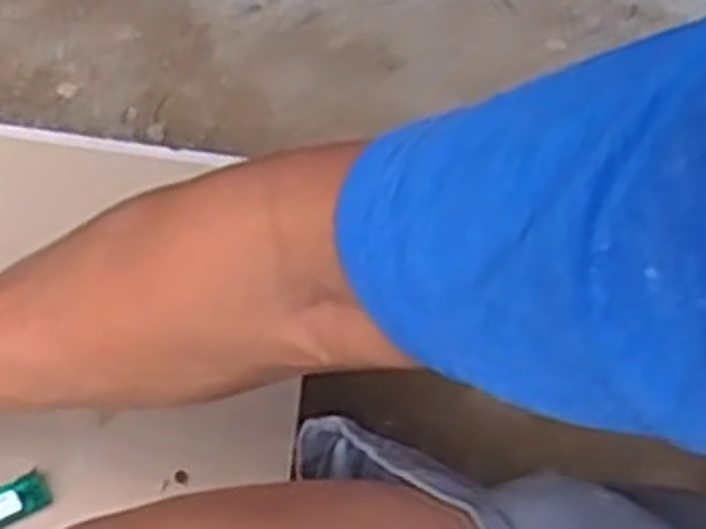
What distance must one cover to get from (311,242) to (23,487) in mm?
323

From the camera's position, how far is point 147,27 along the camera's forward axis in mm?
1158

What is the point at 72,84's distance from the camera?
3.649ft

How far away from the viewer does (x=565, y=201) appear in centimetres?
32.5

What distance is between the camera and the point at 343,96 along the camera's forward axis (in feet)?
3.789

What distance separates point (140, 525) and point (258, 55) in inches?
33.83

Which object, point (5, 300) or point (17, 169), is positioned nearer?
point (5, 300)

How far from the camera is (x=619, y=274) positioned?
0.321 metres

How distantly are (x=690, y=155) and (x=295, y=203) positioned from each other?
148 mm

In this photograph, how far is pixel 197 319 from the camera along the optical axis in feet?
1.417

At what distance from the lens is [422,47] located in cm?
119.5

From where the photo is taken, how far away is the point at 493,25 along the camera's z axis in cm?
122.2

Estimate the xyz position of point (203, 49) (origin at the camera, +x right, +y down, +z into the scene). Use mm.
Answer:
(-147, -208, 1162)

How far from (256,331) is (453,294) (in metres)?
0.100

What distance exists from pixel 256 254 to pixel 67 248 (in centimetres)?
8.8

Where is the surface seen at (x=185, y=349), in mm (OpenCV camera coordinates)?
(-63, 32, 441)

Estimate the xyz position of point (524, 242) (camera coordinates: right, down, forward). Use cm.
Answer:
(4.6, -0.5, 33.3)

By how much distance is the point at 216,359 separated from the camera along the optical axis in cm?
44.5

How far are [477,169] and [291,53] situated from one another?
0.845 metres
